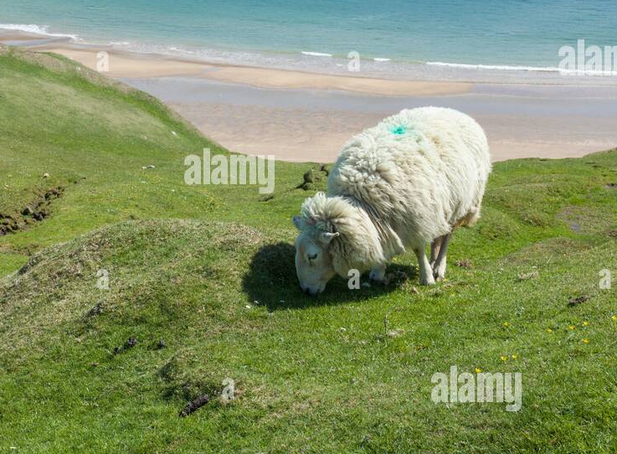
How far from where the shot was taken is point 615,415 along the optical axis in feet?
39.3

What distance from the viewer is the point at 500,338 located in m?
15.3

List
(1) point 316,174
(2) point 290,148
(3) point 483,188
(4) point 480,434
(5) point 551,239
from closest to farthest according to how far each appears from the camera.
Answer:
1. (4) point 480,434
2. (3) point 483,188
3. (5) point 551,239
4. (1) point 316,174
5. (2) point 290,148

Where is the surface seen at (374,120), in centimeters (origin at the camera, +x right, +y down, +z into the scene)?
(494, -808, 6163)

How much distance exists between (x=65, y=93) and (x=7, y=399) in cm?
3927

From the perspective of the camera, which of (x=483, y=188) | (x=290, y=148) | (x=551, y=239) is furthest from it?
(x=290, y=148)

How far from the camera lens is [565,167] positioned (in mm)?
41873

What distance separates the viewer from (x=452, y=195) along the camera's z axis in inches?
734

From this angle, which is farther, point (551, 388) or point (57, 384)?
point (57, 384)

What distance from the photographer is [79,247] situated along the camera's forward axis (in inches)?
803

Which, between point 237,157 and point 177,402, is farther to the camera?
point 237,157

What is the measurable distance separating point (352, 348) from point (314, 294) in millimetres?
2181

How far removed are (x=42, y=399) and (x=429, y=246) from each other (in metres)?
11.0

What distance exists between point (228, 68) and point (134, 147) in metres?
33.9

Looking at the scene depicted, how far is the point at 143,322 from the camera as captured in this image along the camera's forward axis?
1693 centimetres

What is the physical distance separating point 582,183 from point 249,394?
84.2 feet

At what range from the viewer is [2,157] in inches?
1593

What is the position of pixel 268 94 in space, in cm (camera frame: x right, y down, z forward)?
(-349, -1148, 6958)

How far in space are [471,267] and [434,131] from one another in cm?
485

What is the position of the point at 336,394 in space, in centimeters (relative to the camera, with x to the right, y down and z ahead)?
(46, 286, 1392)

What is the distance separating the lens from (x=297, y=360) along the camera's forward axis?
15217mm

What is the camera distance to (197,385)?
48.2ft
